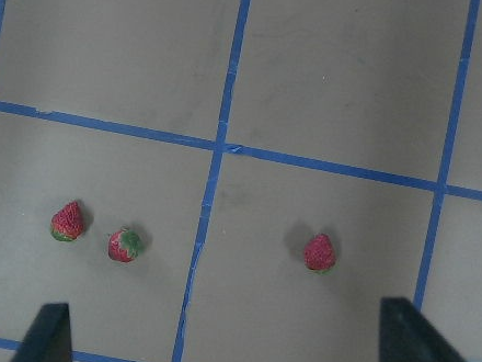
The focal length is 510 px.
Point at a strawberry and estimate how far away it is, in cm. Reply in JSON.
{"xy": [66, 225], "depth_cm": 50.0}
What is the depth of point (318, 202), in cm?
52.7
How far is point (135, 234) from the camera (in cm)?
50.8
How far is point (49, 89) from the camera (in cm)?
51.4
